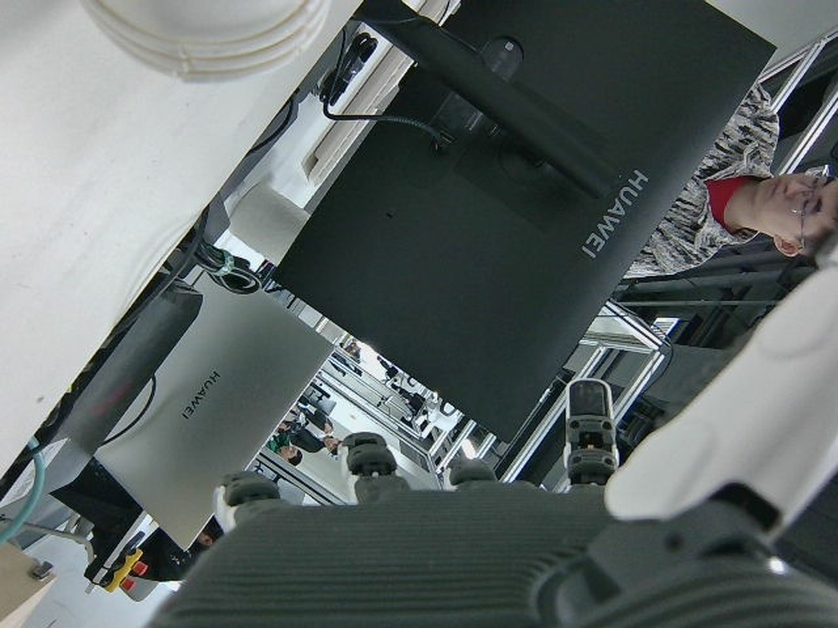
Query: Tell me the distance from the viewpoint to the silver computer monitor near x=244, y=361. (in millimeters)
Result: Approximately 777 mm.
